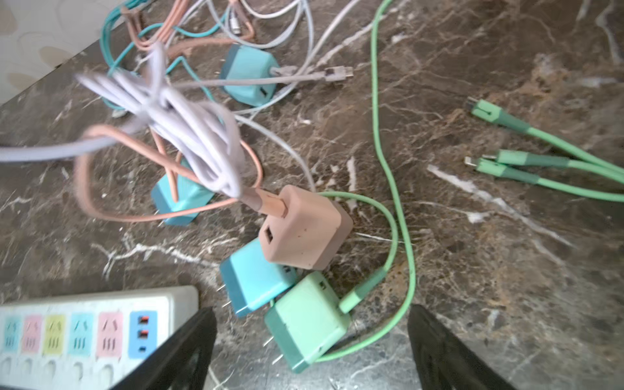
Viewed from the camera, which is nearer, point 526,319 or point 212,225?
point 526,319

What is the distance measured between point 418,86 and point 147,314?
0.905ft

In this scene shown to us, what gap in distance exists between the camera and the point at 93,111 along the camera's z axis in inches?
12.17

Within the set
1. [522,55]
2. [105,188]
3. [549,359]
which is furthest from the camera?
[105,188]

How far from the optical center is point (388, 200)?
0.158 metres

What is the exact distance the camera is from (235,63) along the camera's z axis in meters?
0.192

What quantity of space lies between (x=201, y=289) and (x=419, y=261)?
0.619ft

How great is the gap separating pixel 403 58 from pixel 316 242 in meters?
0.149

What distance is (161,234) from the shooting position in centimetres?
23.0

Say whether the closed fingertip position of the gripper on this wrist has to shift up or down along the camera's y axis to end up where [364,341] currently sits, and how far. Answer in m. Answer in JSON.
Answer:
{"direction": "down", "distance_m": 0.043}

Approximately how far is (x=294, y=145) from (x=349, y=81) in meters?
0.067

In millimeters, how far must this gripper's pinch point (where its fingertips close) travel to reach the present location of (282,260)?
40

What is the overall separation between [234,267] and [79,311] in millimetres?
183

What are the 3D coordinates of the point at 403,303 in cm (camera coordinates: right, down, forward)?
(6.1, 6.9, 14.6)

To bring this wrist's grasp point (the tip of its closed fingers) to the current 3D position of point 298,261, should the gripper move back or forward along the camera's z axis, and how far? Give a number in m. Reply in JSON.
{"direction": "forward", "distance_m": 0.040}

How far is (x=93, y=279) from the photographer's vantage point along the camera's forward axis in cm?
25.6

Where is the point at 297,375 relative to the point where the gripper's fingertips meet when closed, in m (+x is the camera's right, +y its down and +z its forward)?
(-0.009, 0.077, 0.068)

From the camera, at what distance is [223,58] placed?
237 mm

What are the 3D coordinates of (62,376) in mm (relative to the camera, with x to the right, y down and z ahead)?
(-233, 161, 204)

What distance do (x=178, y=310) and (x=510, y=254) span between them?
9.43 inches

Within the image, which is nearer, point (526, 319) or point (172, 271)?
point (526, 319)

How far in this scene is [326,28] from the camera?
19.9 centimetres

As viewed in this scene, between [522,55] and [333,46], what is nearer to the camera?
[522,55]

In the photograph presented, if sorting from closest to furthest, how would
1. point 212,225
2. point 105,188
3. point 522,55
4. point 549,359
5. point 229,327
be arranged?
point 549,359, point 522,55, point 229,327, point 212,225, point 105,188

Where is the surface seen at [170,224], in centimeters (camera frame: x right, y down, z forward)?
(-13.4, 2.8, 20.6)

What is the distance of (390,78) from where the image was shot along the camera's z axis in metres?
0.171

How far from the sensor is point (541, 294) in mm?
123
